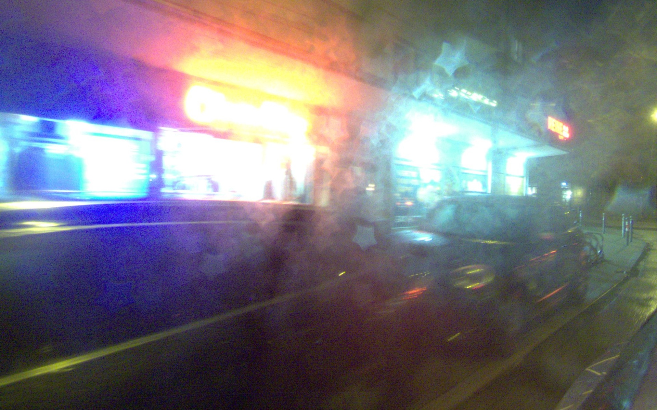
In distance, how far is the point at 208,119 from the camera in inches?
260

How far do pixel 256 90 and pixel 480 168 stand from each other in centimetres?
1413

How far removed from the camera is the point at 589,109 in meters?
37.3

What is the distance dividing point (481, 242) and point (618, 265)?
6687mm

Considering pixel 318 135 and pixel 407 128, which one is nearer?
pixel 318 135

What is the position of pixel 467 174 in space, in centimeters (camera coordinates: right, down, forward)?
(560, -99, 1324)

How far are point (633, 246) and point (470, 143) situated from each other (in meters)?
6.17

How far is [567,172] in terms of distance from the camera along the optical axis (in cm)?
3794

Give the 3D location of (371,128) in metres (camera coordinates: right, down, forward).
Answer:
(1.37, -2.02, 9.78)

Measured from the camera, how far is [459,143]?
42.0 ft

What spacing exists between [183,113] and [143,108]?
2.16 feet

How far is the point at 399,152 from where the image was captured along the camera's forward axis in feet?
34.6

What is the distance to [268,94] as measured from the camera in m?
1.75

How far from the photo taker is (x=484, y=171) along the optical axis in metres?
14.1

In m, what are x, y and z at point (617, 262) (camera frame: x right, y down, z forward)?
(7.03, 1.41, 8.12)

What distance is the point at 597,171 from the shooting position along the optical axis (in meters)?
40.2

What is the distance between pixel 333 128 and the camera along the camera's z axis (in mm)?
8775

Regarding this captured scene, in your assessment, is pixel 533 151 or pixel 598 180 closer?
pixel 533 151

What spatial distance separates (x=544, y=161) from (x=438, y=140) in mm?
36019

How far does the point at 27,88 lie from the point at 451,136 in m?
11.6

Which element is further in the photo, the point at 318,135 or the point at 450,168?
the point at 450,168

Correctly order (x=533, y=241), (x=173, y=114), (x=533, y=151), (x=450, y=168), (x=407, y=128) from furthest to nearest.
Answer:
(x=533, y=151)
(x=450, y=168)
(x=407, y=128)
(x=173, y=114)
(x=533, y=241)

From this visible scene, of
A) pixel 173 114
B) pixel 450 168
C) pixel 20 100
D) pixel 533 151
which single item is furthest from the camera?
pixel 533 151
